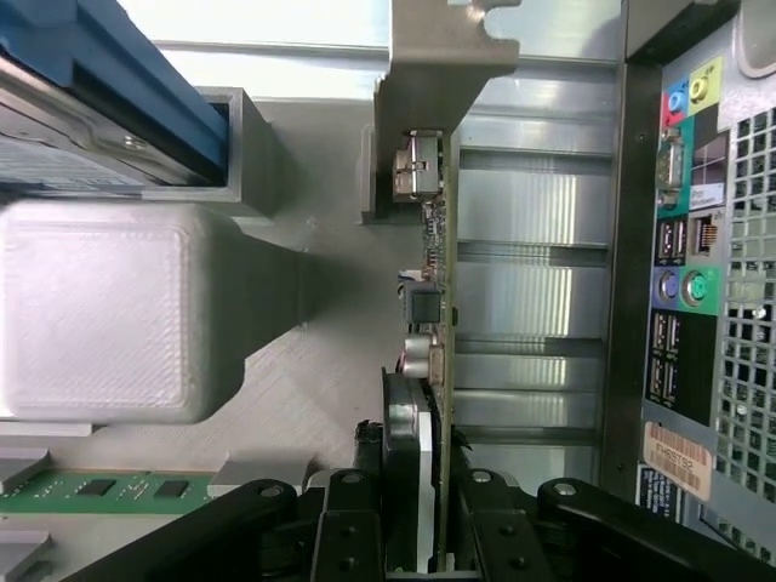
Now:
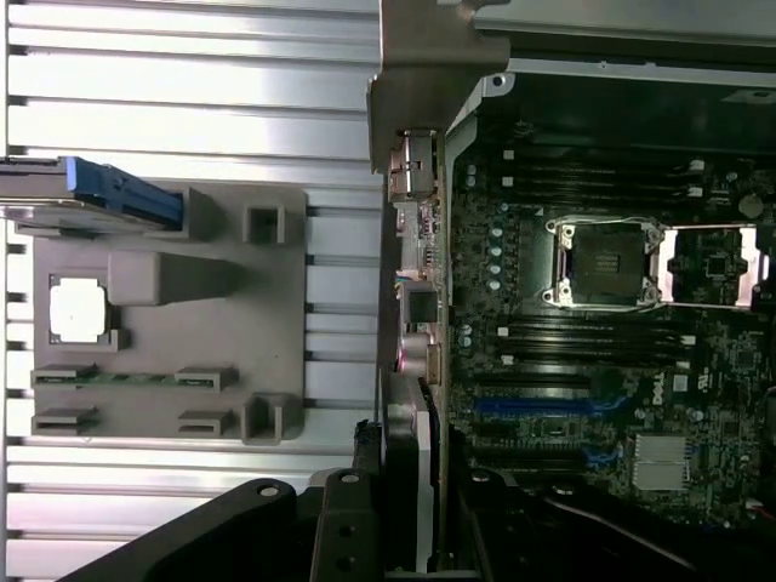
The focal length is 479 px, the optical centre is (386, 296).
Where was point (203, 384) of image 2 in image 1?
hidden
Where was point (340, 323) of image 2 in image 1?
[520, 372]
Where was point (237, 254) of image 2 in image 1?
[327, 239]
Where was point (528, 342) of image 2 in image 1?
out of view
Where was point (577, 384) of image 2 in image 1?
out of view
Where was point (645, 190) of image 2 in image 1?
out of view
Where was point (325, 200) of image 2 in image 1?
[496, 137]
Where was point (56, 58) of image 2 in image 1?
out of view
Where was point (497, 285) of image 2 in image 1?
out of view
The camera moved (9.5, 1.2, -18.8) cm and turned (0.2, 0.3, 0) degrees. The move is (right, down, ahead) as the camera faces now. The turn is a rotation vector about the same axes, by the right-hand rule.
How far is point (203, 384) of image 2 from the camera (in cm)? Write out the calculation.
Same point in image 1: hidden, so can't triangulate
Estimated depth ≈ 36.4 cm
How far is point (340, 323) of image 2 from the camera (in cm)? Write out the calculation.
Same point in image 1: (520, 372)
Lens distortion: small
Corrected for the turn = (520, 372) rotated by (-0.2, -0.3, 0) degrees = (517, 374)
Parallax in x = 517 - 340 = 177 px
Pixels from centre = 517 - 386 = 131 px
Depth = (focal length * move right - pixels from centre * move ahead) / parallax = (479 * 9.5 - 131 * (-18.8)) / 177 = (4550.5 - (-2462.8)) / 177 = 7013.3 / 177 = 39.6 cm
